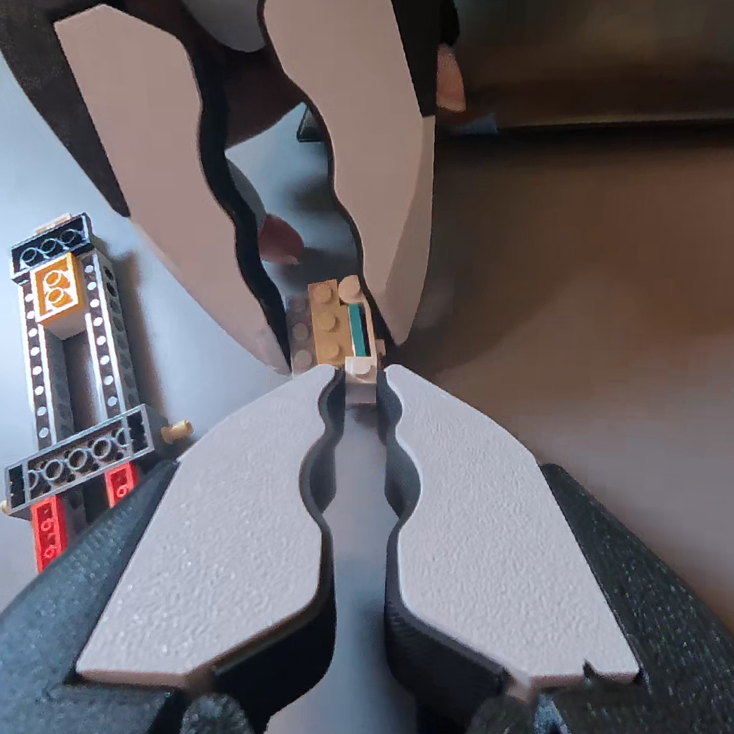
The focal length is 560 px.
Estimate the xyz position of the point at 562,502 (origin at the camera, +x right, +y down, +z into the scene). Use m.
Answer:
(0.031, 0.022, 0.087)

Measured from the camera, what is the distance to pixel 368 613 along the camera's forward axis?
14.0 cm

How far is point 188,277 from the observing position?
0.468 ft

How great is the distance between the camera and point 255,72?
163 millimetres

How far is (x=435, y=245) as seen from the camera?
18.6 cm

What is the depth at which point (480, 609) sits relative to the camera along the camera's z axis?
6.9 cm

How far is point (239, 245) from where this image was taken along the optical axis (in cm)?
14.2

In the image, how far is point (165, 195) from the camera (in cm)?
13.7

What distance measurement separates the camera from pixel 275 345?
151 mm

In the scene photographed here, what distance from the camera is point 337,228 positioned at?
0.199m
